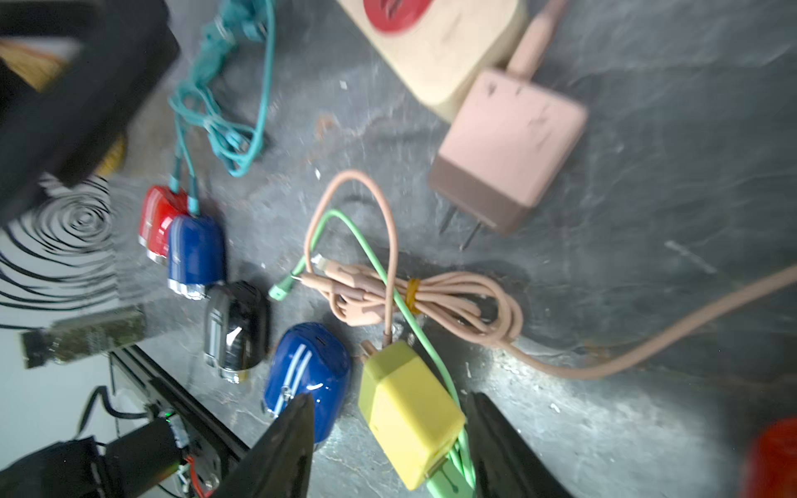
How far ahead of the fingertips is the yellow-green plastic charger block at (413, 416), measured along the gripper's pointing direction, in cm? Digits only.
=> 1.1
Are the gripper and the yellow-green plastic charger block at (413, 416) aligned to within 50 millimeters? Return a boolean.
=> true
